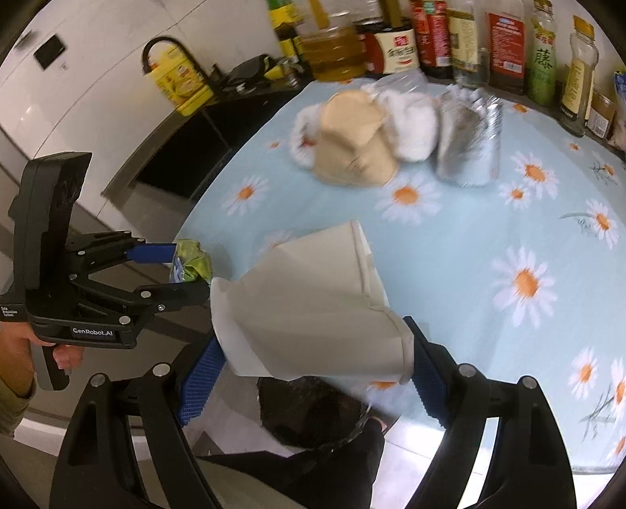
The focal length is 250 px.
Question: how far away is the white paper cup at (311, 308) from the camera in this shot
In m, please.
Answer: The camera is 0.098 m from the white paper cup at (311, 308).

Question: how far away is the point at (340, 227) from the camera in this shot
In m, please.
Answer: The camera is 0.122 m from the point at (340, 227).

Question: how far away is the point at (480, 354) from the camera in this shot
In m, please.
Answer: The camera is 0.130 m from the point at (480, 354).

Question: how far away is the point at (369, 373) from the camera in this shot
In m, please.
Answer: The camera is 0.086 m from the point at (369, 373).

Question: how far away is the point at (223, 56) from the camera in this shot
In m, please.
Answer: The camera is 0.534 m from the point at (223, 56).

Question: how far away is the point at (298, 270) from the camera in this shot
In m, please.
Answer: The camera is 0.118 m from the point at (298, 270).

